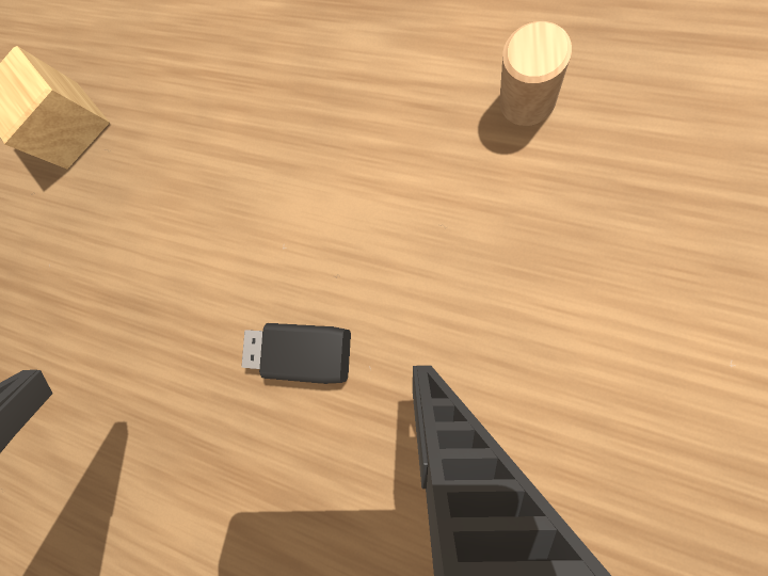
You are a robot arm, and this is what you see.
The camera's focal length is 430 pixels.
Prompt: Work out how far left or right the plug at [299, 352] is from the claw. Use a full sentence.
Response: The sideways correction needed to align the end effector with the plug at [299, 352] is 0.013 meters right.

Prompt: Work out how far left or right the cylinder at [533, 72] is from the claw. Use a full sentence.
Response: The sideways correction needed to align the end effector with the cylinder at [533, 72] is 0.088 meters right.

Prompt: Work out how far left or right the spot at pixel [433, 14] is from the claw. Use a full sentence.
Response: The sideways correction needed to align the end effector with the spot at pixel [433, 14] is 0.064 meters right.

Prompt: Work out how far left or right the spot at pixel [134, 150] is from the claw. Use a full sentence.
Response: The sideways correction needed to align the end effector with the spot at pixel [134, 150] is 0.066 meters left.

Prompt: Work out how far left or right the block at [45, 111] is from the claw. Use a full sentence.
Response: The sideways correction needed to align the end effector with the block at [45, 111] is 0.092 meters left.

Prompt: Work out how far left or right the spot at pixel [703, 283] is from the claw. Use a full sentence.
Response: The sideways correction needed to align the end effector with the spot at pixel [703, 283] is 0.145 meters right.

